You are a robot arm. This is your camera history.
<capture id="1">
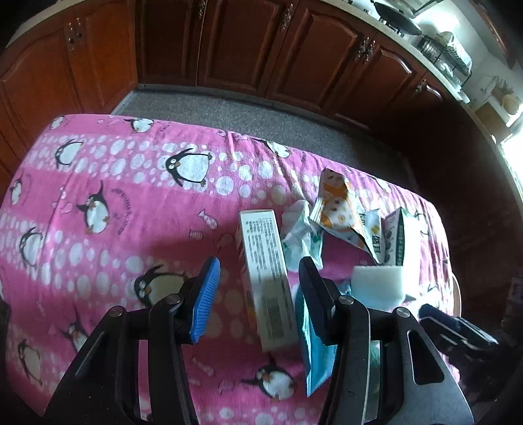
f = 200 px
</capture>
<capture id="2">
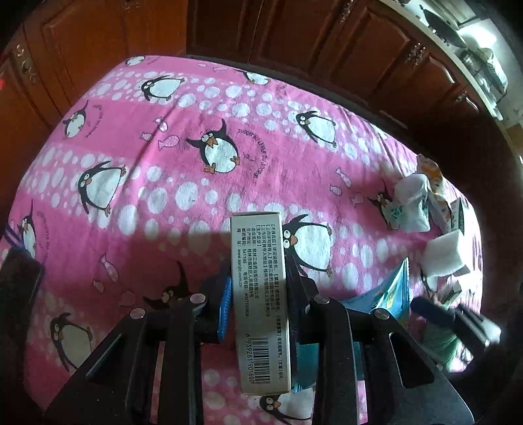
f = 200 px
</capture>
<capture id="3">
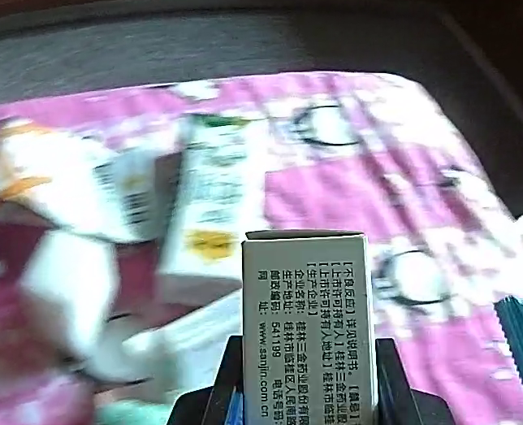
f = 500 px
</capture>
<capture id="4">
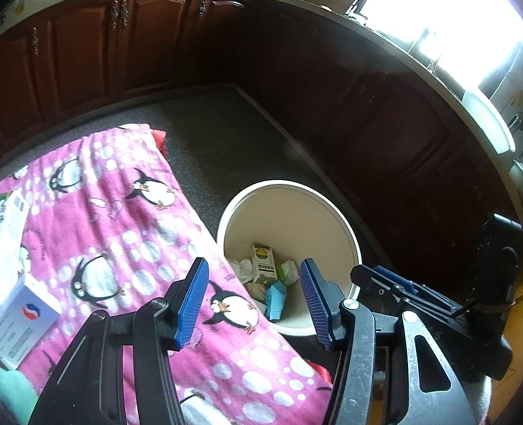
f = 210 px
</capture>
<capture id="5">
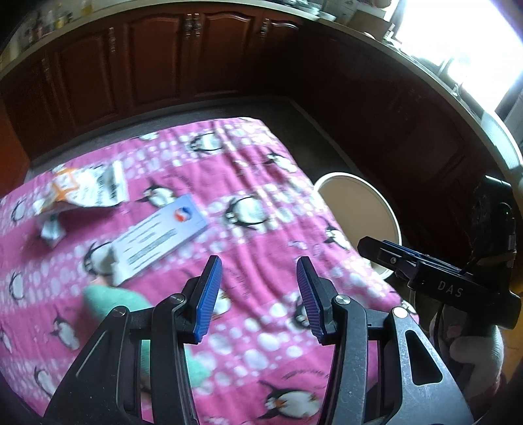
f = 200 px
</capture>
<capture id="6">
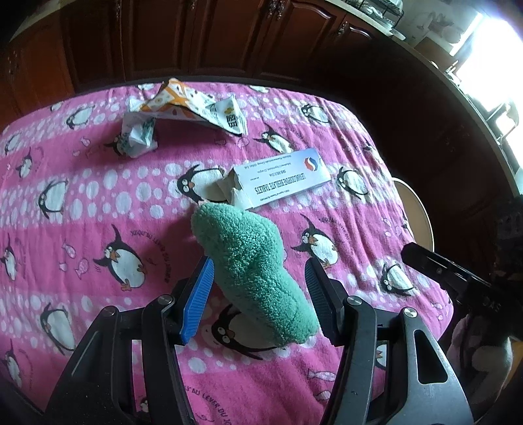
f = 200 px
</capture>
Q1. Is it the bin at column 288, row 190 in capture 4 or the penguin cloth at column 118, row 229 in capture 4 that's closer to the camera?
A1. The penguin cloth.

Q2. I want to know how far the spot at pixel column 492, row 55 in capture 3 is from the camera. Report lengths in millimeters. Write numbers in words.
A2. One thousand three hundred sixty-two millimetres.

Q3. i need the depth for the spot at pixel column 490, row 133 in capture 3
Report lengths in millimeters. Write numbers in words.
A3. One thousand two hundred fifty-eight millimetres.

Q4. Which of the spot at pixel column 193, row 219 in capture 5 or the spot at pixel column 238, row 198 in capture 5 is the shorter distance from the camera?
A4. The spot at pixel column 193, row 219 in capture 5.

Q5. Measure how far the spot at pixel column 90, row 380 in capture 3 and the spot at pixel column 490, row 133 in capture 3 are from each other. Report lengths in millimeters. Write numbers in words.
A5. One thousand two hundred seventy-seven millimetres.

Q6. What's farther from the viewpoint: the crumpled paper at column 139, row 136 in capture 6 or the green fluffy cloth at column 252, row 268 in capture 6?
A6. The crumpled paper.

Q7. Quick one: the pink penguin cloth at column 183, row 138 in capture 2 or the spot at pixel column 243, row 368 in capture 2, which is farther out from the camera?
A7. The pink penguin cloth at column 183, row 138 in capture 2.

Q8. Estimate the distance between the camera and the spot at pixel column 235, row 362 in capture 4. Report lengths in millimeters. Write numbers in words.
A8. One hundred thirty-six millimetres.

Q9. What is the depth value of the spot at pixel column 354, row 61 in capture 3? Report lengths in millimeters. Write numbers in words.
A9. One thousand three hundred twenty-three millimetres.

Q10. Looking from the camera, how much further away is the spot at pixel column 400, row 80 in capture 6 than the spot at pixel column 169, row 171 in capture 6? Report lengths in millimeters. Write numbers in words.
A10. Six hundred twenty-eight millimetres.

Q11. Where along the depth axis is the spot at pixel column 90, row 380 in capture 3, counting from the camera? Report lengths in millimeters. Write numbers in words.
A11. Two hundred forty-six millimetres.

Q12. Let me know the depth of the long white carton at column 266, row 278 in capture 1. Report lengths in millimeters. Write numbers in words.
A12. One hundred thirty-three millimetres.

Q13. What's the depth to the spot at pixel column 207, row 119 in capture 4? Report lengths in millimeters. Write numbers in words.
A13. One thousand ninety-seven millimetres.

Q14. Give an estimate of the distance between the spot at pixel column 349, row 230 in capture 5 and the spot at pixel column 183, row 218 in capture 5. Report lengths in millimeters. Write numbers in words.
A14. Five hundred twenty-two millimetres.

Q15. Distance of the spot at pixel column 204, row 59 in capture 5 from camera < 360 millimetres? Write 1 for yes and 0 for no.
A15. 0

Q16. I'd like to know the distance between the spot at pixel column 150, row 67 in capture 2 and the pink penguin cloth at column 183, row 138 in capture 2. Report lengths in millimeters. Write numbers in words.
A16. One hundred fifty-six millimetres.

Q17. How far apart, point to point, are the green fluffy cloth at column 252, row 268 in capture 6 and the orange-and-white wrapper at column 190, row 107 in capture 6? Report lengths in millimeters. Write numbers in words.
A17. One hundred sixty millimetres.

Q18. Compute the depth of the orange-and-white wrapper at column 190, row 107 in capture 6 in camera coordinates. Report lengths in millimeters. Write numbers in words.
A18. One hundred seventy millimetres.

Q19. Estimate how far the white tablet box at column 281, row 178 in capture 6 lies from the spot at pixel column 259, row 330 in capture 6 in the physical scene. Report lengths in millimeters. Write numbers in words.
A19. One hundred forty-four millimetres.

